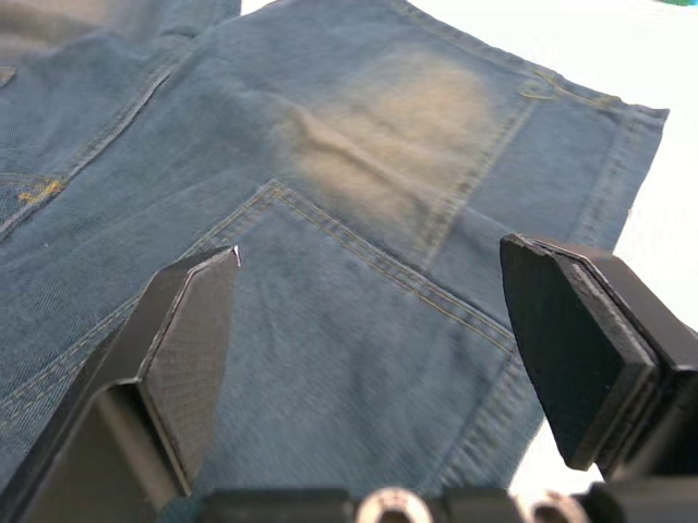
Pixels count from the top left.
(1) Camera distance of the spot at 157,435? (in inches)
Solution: It's 2.6 in away.
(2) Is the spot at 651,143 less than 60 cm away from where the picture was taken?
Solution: yep
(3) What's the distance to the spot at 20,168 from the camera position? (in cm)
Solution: 23.9 cm or so.
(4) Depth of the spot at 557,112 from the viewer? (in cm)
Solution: Approximately 31.5 cm.
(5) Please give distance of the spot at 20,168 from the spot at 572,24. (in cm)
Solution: Looks like 46.7 cm.
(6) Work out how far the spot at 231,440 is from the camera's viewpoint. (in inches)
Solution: Maybe 6.7 in.
